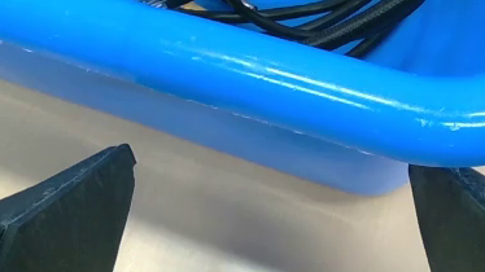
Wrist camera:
the blue bin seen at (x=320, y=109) side-to-side offset from the fingertips (centimetres; positive means right):
+1.1
depth of the blue bin (centimetres):
9.8
